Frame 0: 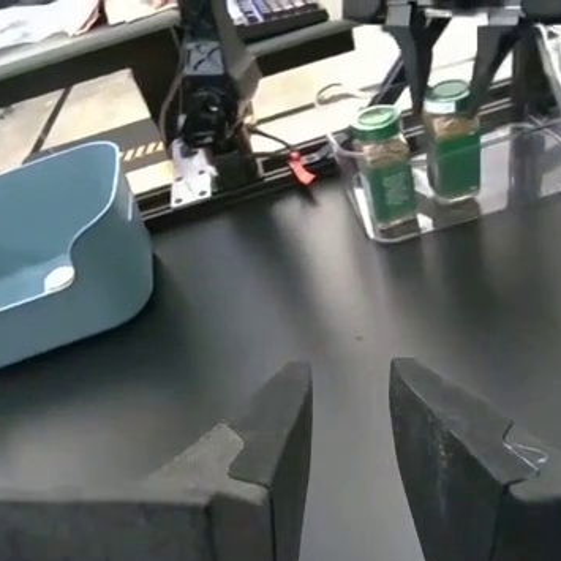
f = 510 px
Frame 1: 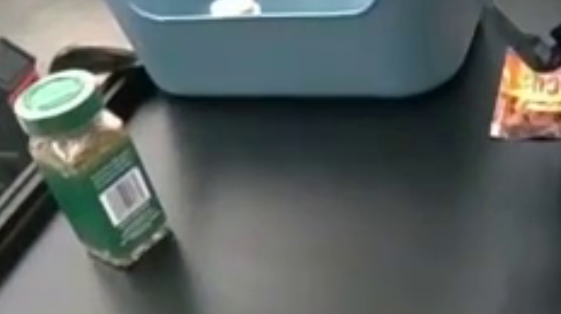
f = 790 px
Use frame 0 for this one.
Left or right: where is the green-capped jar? right
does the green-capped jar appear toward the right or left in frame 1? left
